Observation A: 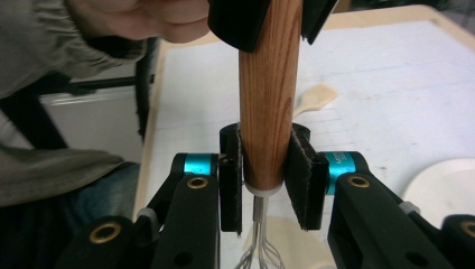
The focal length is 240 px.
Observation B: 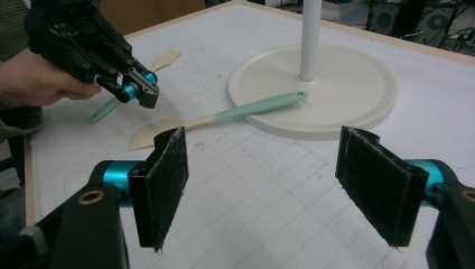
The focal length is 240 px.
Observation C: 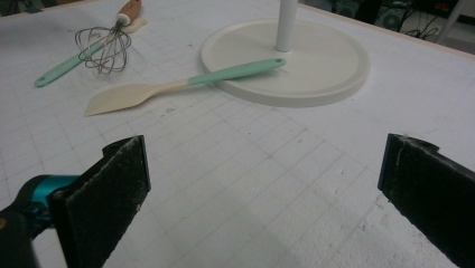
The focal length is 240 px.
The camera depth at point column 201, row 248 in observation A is 0.049 m.
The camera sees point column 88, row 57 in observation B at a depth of 0.234 m.
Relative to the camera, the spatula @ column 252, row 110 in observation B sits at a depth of 0.267 m.
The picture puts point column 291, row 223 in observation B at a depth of 0.187 m.
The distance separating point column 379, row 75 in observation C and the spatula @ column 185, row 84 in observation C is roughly 0.221 m.
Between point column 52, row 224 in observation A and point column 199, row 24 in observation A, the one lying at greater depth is point column 52, row 224 in observation A.
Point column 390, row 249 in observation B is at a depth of 0.165 m.
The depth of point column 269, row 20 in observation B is 0.520 m.
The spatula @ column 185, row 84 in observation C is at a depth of 0.248 m.
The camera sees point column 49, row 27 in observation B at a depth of 0.222 m.
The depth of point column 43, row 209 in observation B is 0.226 m.
